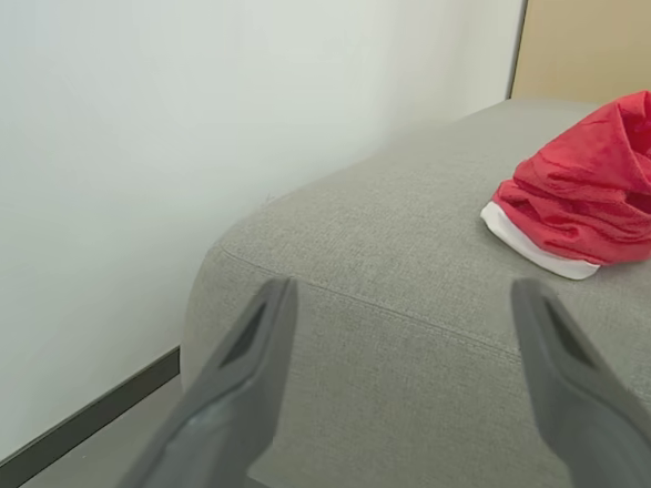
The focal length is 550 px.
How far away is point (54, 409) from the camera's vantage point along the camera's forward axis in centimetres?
70.4

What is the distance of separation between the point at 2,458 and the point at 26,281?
20.5 cm

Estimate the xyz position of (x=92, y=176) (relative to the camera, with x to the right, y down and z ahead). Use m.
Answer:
(-0.262, -0.076, 0.661)

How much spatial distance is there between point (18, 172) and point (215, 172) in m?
0.277

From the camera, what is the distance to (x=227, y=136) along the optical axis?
817mm

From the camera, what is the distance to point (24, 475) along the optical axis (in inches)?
27.23

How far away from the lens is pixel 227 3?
2.419 feet

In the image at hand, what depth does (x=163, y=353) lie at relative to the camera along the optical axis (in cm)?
83.3

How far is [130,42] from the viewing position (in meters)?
0.644

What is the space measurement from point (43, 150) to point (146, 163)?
0.436ft

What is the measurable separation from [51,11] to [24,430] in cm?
46.1

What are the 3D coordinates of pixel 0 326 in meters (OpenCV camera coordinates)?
(-0.334, 0.086, 0.618)

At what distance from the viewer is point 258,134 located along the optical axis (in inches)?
34.32

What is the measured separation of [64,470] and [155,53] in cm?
51.7

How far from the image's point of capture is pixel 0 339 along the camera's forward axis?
622 mm

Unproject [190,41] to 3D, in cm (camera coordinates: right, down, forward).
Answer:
(-17.0, -25.6, 71.1)

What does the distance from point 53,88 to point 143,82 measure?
108mm

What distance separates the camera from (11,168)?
0.582 metres
